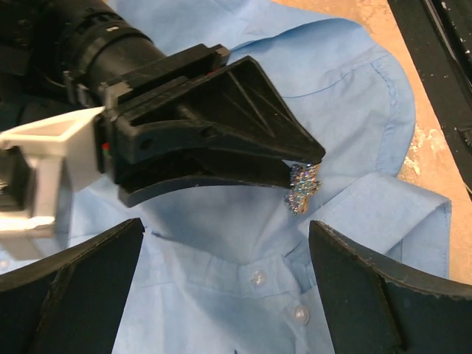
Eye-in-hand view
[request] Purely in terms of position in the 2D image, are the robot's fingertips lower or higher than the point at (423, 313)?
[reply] higher
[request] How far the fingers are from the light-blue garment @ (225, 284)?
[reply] 4 in
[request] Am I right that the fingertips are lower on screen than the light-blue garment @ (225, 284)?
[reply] no
